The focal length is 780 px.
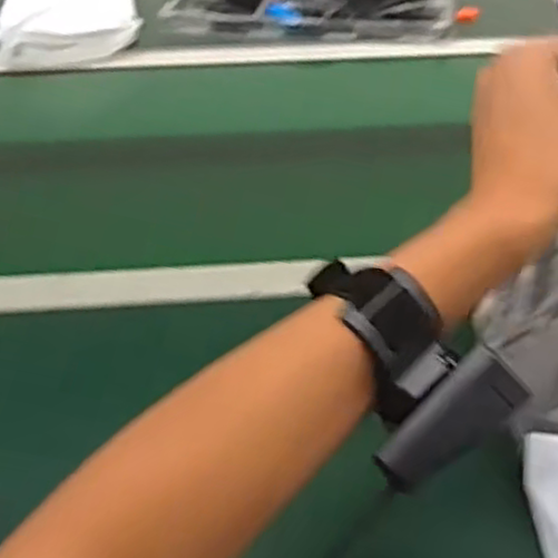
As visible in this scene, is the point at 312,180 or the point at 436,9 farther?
the point at 312,180

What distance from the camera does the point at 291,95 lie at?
45.42 inches

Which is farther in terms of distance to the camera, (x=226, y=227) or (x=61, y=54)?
(x=226, y=227)

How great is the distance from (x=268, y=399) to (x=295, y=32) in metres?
0.80

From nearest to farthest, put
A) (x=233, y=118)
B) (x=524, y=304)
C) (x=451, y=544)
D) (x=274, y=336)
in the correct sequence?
(x=274, y=336) < (x=451, y=544) < (x=524, y=304) < (x=233, y=118)

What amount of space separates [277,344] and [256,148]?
0.90 meters

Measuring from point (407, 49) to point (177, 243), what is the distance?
0.46 m

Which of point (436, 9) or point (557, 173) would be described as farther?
point (436, 9)

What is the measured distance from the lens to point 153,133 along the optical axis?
44.58 inches

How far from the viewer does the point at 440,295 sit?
336mm

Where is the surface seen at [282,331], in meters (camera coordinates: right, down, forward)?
(0.002, 0.021, 0.324)

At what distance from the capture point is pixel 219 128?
3.790ft

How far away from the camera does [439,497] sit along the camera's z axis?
0.45 metres

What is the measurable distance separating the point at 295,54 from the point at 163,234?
358 millimetres

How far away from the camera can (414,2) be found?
1049 mm

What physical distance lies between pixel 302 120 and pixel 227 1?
0.676ft

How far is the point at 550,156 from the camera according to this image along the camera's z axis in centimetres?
35.6

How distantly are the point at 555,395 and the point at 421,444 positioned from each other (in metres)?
0.15

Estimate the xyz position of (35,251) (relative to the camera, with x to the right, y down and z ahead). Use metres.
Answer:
(-0.365, -0.044, 1.187)

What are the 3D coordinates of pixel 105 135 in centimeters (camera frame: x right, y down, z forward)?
(-24.7, -20.7, 111.5)

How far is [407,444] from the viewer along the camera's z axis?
0.33 metres

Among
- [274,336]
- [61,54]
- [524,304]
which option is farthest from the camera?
[61,54]

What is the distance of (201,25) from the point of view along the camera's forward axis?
105.5cm
